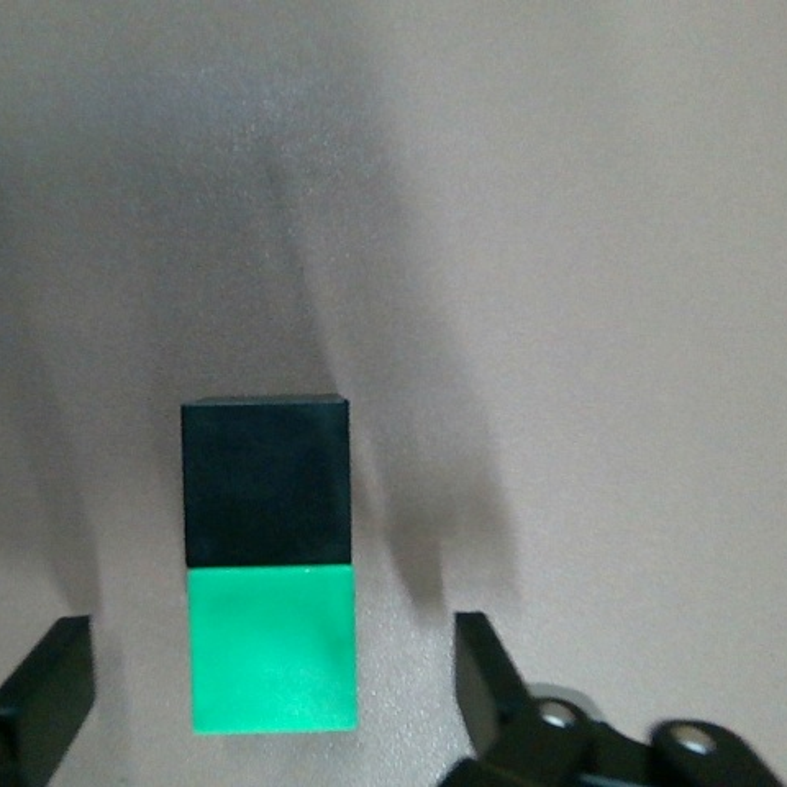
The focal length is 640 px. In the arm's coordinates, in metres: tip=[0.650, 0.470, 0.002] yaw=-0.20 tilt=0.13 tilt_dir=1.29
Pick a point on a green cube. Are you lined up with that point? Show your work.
Green cube: pixel (274, 648)
Where the gripper would land: (273, 627)
Offset right in the image ≈ 0.002 m
Offset up in the image ≈ 0.009 m, after correcting for the viewing angle (in raw pixels, the point is below the landing spot)
Image right, in the arm's axes = (cos(yaw), sin(yaw)) = (cos(-0.20), sin(-0.20)) = (0.980, -0.199)
Image up, in the arm's axes = (-sin(yaw), cos(yaw)) = (0.199, 0.980)
Move = offset right × image right + offset up × image up = 0.002 × (0.980, -0.199) + 0.009 × (0.199, 0.980) = (0.004, 0.008) m
Goal = tip + move = (0.650, 0.470) + (0.004, 0.008) = (0.654, 0.478) m
Length of the move = √(0.004² + 0.008²) = 0.009 m
Lined up (within 0.02 m)? 0.009 < 0.02, so yes
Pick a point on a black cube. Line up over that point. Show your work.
Black cube: pixel (266, 479)
Where the gripper would land: (273, 627)
Offset right in the image ≈ 0.000 m
Offset up in the image ≈ 0.043 m
Image right, in the arm's axes = (cos(yaw), sin(yaw)) = (cos(-0.20), sin(-0.20)) = (0.980, -0.199)
Image up, in the arm's axes = (-sin(yaw), cos(yaw)) = (0.199, 0.980)
Move = offset right × image right + offset up × image up = 0.000 × (0.980, -0.199) + 0.043 × (0.199, 0.980) = (0.009, 0.042) m
Goal = tip + move = (0.650, 0.470) + (0.009, 0.042) = (0.659, 0.512) m
Length of the move = √(0.009² + 0.042²) = 0.043 m
Lined up before the move (within 0.02 m)? 0.043 ≥ 0.02, so no
